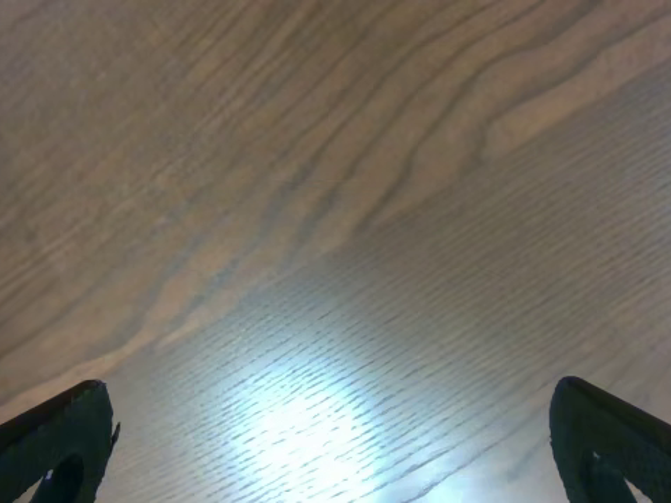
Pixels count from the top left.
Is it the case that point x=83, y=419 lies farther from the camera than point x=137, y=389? No.
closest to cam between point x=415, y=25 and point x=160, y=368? Point x=415, y=25.
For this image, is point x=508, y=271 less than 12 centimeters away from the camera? No.
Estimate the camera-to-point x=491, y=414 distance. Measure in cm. 27.2 centimeters.
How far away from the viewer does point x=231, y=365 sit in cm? 27.8 centimeters.
